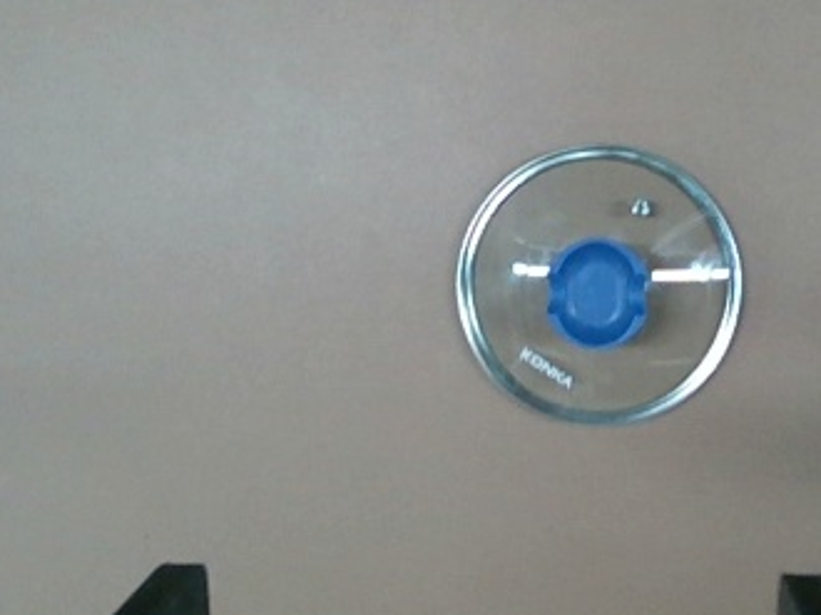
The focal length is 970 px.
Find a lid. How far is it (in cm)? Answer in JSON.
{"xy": [603, 282], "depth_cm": 53.8}
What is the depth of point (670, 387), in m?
0.60
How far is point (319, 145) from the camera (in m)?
0.60
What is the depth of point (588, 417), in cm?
59.9
